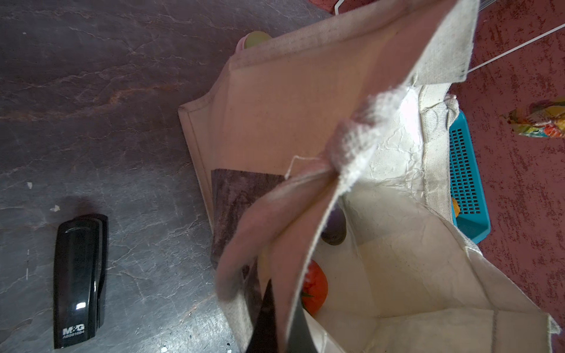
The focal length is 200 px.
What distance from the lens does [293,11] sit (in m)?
0.438

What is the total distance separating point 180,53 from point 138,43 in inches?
2.02

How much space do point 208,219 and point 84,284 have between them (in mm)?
127

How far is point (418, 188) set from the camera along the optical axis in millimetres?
291

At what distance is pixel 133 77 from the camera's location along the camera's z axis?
0.254 m

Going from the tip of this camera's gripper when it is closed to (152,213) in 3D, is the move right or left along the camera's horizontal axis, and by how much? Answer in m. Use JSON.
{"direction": "left", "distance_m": 0.154}

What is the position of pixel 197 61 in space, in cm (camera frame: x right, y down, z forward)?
(-12.6, -16.3, 30.3)

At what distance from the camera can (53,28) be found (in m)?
0.221

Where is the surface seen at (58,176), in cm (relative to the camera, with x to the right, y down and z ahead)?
(-22.8, 0.1, 20.4)

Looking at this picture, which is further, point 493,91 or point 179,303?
point 493,91

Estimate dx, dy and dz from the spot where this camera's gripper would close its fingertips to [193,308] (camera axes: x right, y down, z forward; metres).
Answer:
(-0.107, 0.104, 0.153)

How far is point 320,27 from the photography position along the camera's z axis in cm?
10.0

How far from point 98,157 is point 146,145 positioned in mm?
48

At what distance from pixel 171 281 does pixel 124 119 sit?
7.60 inches

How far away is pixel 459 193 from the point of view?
63.6 centimetres

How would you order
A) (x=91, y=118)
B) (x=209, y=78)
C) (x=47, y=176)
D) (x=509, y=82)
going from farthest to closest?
(x=509, y=82)
(x=209, y=78)
(x=91, y=118)
(x=47, y=176)

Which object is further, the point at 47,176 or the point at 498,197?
the point at 498,197

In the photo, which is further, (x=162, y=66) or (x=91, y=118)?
(x=162, y=66)

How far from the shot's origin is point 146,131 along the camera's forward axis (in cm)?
25.2

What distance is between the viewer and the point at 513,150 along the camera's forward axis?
0.551m

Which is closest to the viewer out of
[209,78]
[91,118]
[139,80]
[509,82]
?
[91,118]

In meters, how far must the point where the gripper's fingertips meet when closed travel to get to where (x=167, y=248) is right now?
0.205

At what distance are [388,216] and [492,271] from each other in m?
0.117

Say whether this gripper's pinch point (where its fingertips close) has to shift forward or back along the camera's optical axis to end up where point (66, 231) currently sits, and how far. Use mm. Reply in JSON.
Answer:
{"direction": "forward", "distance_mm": 81}

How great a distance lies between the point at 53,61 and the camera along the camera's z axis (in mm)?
217

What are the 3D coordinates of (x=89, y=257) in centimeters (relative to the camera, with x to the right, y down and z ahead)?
(-17.2, 7.0, 17.9)

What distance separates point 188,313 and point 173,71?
0.987 ft
